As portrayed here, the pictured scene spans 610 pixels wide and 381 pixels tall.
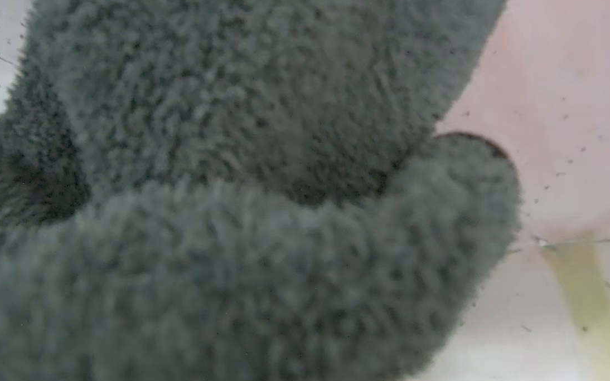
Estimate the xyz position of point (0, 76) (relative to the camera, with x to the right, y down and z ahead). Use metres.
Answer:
(-0.165, -0.058, 0.179)

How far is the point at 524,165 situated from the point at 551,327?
47 millimetres

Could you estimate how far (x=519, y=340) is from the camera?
131mm

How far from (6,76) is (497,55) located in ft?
0.735

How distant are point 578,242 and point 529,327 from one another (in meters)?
0.028

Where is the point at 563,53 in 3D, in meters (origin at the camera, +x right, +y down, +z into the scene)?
(0.071, -0.036, 0.117)

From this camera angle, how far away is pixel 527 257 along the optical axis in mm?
127

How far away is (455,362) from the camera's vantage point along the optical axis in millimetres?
138

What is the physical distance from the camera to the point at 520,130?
0.122m

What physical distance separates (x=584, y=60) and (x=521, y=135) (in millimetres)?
23

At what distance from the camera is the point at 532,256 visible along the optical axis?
4.99 inches

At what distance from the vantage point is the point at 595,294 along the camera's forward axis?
124 mm

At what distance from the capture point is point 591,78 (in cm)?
11.6

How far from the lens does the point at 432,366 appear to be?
0.460 ft

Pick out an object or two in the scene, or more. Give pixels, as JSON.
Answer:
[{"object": "cloth", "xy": [240, 145]}]
